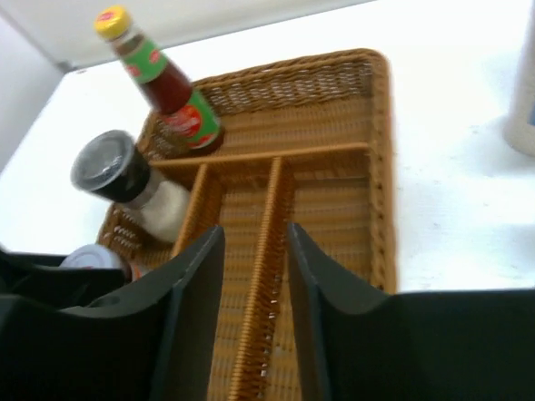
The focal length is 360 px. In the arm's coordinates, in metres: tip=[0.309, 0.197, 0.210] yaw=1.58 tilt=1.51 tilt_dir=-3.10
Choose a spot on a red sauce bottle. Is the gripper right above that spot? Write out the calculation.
Red sauce bottle: pixel (181, 105)
Going straight down, the gripper lands at: (350, 336)
Gap right in the image: about -0.130 m
Gap up in the image: about 0.226 m
Image right, in the arm's axes = (cos(yaw), sin(yaw)) = (cos(1.58), sin(1.58)) = (-0.009, 1.000)
Image up, in the arm's axes = (-sin(yaw), cos(yaw)) = (-1.000, -0.009)
Move = gap right * image right + gap up * image up = -0.130 * (-0.009, 1.000) + 0.226 * (-1.000, -0.009) = (-0.225, -0.132) m
New position = tip + move = (0.309, 0.197) + (-0.225, -0.132) = (0.084, 0.065) m
Distance to move = sqrt((-0.225)^2 + (-0.132)^2) = 0.261 m
Lined up (within 0.02 m)? 0.261 >= 0.02, so no
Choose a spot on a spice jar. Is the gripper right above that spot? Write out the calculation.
Spice jar: pixel (111, 170)
Going straight down, the gripper lands at: (350, 336)
Gap right in the image: about -0.155 m
Gap up in the image: about 0.115 m
Image right, in the arm's axes = (cos(yaw), sin(yaw)) = (cos(1.58), sin(1.58)) = (-0.009, 1.000)
Image up, in the arm's axes = (-sin(yaw), cos(yaw)) = (-1.000, -0.009)
Move = gap right * image right + gap up * image up = -0.155 * (-0.009, 1.000) + 0.115 * (-1.000, -0.009) = (-0.114, -0.156) m
New position = tip + move = (0.309, 0.197) + (-0.114, -0.156) = (0.195, 0.041) m
Distance to move = sqrt((-0.114)^2 + (-0.156)^2) = 0.193 m
Lined up (within 0.02 m)? 0.193 >= 0.02, so no
